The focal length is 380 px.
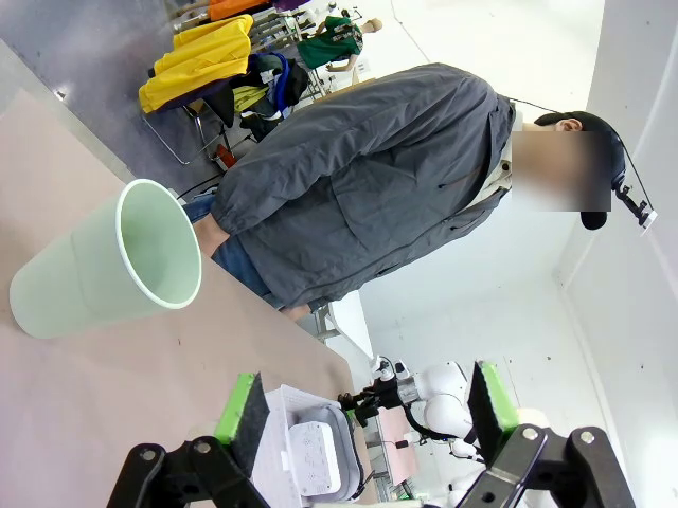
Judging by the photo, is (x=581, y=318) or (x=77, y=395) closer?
(x=77, y=395)

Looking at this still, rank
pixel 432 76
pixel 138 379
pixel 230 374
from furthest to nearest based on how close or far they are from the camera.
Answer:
pixel 432 76 > pixel 230 374 > pixel 138 379

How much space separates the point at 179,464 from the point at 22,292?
0.238 metres

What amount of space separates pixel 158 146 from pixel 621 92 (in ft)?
8.533

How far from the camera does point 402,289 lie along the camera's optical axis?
11.906 ft

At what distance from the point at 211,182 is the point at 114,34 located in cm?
119.4

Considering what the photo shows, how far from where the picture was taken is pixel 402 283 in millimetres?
3566

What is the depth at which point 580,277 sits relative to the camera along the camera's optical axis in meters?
2.901

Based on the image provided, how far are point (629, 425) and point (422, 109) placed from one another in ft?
10.171

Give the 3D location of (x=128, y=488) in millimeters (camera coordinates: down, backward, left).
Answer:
(53, -72, 53)

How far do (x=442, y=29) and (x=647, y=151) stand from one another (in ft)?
7.901

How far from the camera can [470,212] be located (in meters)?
0.807

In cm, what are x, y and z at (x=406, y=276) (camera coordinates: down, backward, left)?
(4.0, -350.5, -54.9)

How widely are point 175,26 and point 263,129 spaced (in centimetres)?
113.2

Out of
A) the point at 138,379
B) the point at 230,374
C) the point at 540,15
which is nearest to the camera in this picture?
the point at 138,379

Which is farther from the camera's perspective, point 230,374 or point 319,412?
point 319,412

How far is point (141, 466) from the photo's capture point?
0.081 m

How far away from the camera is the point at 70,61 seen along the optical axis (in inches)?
48.56

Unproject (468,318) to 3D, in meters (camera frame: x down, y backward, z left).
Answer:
(0.441, -3.547, -1.176)

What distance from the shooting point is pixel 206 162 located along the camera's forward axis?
2448 millimetres

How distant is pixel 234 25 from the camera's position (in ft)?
5.177

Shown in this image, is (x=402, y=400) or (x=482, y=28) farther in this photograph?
(x=482, y=28)

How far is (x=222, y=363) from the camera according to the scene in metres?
0.534
